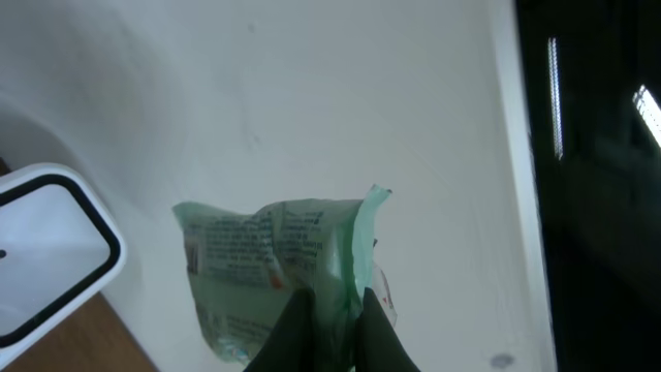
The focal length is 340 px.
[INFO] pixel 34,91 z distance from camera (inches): 9.6
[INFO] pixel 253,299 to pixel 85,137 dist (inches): 8.9
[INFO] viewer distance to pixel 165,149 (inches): 9.9
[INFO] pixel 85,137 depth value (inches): 10.0
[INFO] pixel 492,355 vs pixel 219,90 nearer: pixel 219,90
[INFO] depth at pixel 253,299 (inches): 4.5
